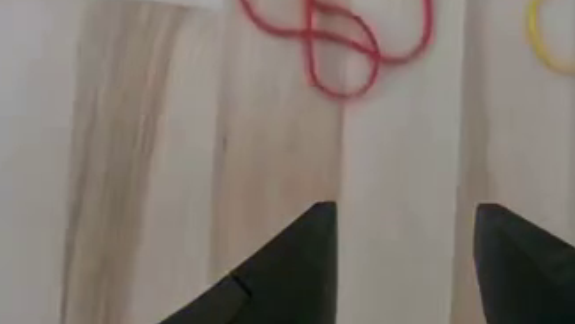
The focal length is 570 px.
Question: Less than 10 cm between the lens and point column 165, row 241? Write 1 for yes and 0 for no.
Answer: 0

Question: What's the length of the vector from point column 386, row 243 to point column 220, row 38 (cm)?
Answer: About 9 cm, straight-line.

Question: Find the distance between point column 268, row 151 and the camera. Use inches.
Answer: About 8 in from the camera.

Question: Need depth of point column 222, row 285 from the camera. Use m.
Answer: Roughly 0.07 m from the viewpoint.

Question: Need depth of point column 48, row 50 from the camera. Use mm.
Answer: Around 186 mm.

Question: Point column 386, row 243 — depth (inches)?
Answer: About 8 in from the camera.

